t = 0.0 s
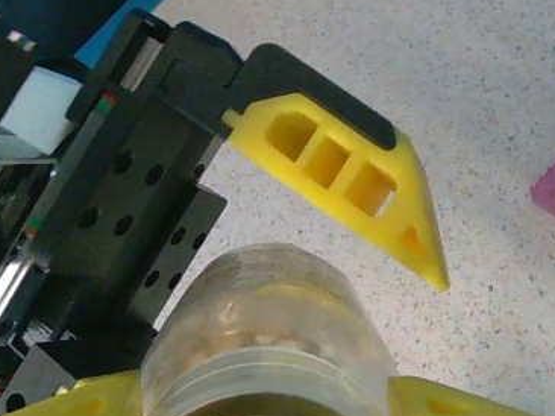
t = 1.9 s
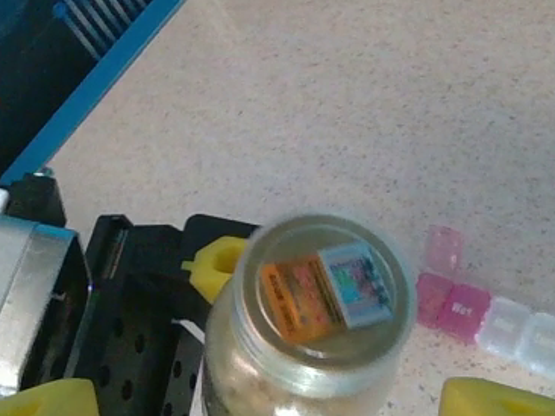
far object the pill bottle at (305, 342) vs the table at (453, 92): The table.
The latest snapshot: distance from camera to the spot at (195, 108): 0.707 meters.
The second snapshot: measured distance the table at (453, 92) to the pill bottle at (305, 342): 0.511 meters.
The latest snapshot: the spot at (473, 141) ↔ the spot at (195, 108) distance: 0.327 meters.
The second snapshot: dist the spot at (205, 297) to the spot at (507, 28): 0.522 meters.
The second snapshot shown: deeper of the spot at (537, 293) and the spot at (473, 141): The spot at (473, 141).
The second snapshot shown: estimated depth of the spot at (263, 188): 0.602 meters.
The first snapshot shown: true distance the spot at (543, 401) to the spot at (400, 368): 0.089 meters.
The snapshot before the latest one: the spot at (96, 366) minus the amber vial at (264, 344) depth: 0.063 meters.
